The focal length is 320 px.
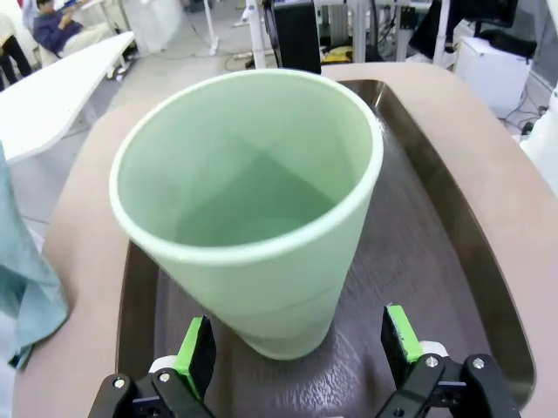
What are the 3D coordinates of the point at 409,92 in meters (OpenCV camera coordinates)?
(0.185, -0.170, 0.399)

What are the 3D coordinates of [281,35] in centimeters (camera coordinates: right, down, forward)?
(0.2, -13.1, 20.7)

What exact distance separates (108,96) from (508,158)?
9.930 feet

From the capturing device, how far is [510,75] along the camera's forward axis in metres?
1.46

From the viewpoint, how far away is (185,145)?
128 mm

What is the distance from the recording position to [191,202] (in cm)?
14.1

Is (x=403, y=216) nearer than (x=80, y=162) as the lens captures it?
Yes

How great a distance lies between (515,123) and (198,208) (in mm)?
2340

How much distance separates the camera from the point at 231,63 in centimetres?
249.1

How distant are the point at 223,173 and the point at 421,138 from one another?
233mm

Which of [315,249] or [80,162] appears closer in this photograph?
[315,249]

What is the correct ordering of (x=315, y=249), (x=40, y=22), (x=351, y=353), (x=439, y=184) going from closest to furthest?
(x=315, y=249), (x=351, y=353), (x=439, y=184), (x=40, y=22)

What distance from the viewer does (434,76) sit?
427 mm

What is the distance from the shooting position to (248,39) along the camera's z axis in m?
2.83

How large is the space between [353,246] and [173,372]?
7.5cm

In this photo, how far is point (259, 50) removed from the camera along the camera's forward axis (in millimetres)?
1592

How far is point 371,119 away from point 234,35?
345.8cm

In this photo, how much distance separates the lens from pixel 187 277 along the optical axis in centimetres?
8.2

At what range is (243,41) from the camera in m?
2.81

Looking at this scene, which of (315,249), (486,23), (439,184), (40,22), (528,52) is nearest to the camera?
(315,249)

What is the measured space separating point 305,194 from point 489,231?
0.20m

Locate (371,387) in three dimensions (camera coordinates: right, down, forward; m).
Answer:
(0.062, 0.116, 0.183)

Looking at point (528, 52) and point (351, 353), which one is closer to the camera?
point (351, 353)
